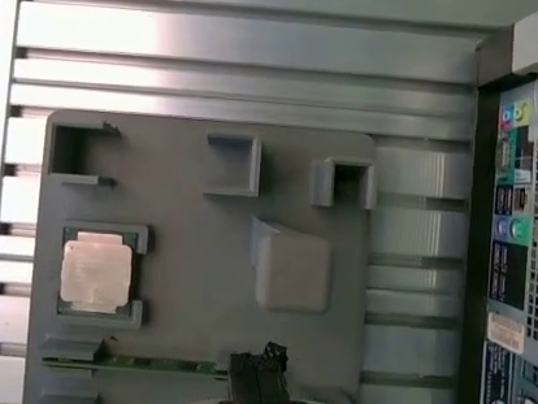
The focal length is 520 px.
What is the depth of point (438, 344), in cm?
33.9
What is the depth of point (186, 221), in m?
0.335
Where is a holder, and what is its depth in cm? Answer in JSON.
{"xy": [186, 231], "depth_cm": 33.5}
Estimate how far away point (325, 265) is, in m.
0.197
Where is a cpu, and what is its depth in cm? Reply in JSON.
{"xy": [96, 273], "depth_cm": 31.8}
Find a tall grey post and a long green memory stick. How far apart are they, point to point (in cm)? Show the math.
Tall grey post: pixel (291, 268), depth ≈ 19.6 cm
Long green memory stick: pixel (160, 365), depth ≈ 32.0 cm
Gap in the image plane ≈ 10.6 cm
Depth gap = 32.0 − 19.6 = 12.4 cm
Straight-line distance = √(gap in the image plane² + depth gap²) = √(10.6² + 12.4²) = 16.3 cm
